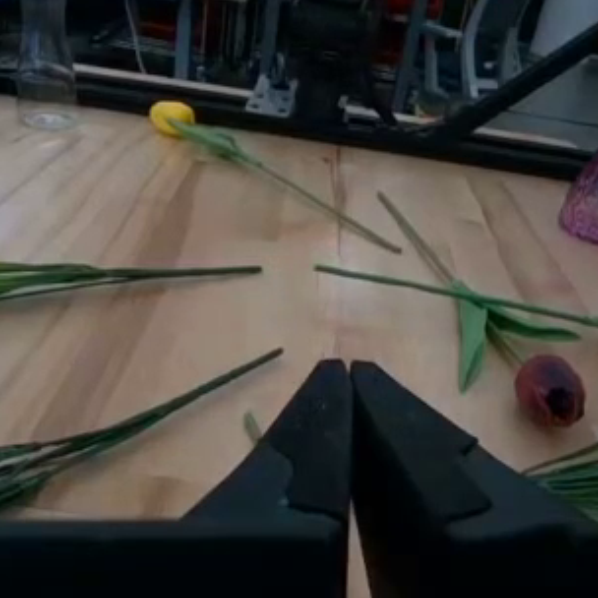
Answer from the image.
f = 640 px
If this were one lens of a stereo pair, which would show the smaller disparity between left and right images: the dark red tulip seen at (549, 384) or the yellow tulip seen at (168, 111)? Return JSON. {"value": "the yellow tulip"}
Counting objects from the left edge of the photo, would the dark red tulip seen at (549, 384) be counted before the yellow tulip seen at (168, 111)? Return JSON. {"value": "no"}
With one ping from a sonar on the camera, would it pick up the echo off the yellow tulip seen at (168, 111) after the one off the dark red tulip seen at (549, 384)? Return JSON. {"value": "yes"}
As a diptych made by cutting this image in two, which panel shows the yellow tulip seen at (168, 111), left or right? Return JSON. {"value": "left"}
